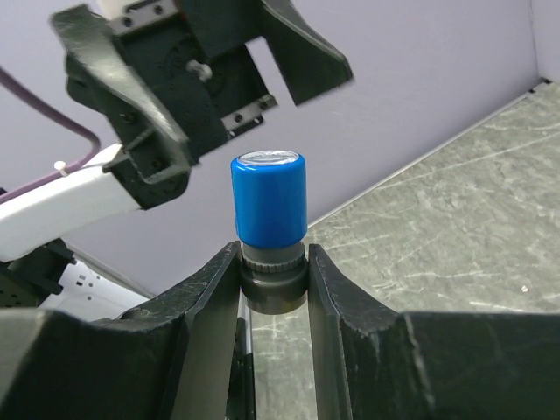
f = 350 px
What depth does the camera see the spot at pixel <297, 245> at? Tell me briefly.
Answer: Estimated at 130mm.
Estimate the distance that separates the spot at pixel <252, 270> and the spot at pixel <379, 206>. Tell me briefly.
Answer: 603mm or so.
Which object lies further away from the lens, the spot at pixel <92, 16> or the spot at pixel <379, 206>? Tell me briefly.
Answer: The spot at pixel <379, 206>, by depth.
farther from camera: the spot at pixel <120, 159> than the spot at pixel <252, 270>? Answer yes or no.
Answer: Yes.
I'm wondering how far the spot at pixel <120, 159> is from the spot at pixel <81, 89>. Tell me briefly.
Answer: Around 66mm.
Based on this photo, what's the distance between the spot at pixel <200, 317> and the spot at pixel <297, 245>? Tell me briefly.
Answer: Approximately 63mm.
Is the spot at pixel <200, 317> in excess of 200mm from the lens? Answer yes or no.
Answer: No.
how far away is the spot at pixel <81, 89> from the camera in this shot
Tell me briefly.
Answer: Roughly 273mm.
